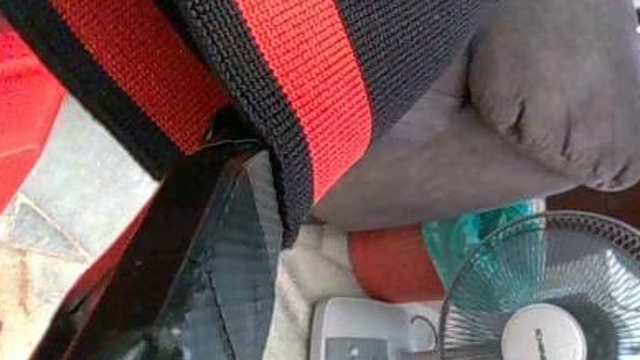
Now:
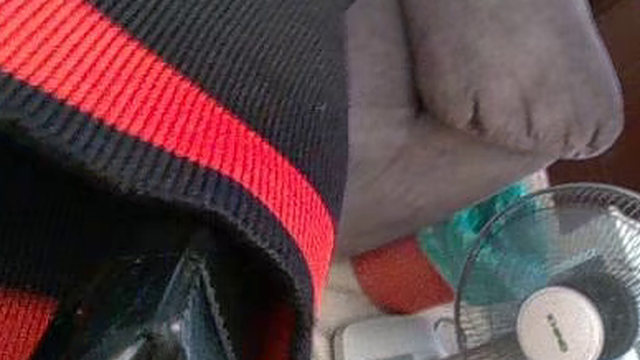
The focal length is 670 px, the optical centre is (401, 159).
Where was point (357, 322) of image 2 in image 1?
[341, 297]
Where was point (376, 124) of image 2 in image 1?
[423, 106]
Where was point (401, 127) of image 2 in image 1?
[444, 115]
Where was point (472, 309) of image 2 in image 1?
[459, 309]
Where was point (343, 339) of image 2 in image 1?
[325, 309]
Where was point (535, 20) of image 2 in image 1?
[594, 47]
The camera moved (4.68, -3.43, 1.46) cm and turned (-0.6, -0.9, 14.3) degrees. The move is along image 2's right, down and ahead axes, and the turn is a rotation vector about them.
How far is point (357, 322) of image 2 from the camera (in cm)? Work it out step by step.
In image 1: (341, 297)
Lens distortion: small
Without the rotation = (341, 297) rotated by (0.6, 0.9, -14.3) degrees = (387, 299)
Shift in x = 387 - 357 = 30 px
Pixels from centre = 387 - 401 = -14 px
Depth = (focal length * move right - pixels from centre * move ahead) / shift = (670 * 4.68 - (-14) * 1.46) / 30 = (3135.6 - (-20.44)) / 30 = 3156.04 / 30 = 105.2 cm
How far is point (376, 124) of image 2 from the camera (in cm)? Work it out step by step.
In image 1: (423, 106)
Lens distortion: small
Without the rotation = (423, 106) rotated by (0.6, 0.9, -14.3) degrees = (419, 94)
Shift in x = 419 - 376 = 43 px
Pixels from centre = 419 - 401 = 18 px
Depth = (focal length * move right - pixels from centre * move ahead) / shift = (670 * 4.68 - 18 * 1.46) / 43 = (3135.6 - 26.28) / 43 = 3109.32 / 43 = 72.3 cm
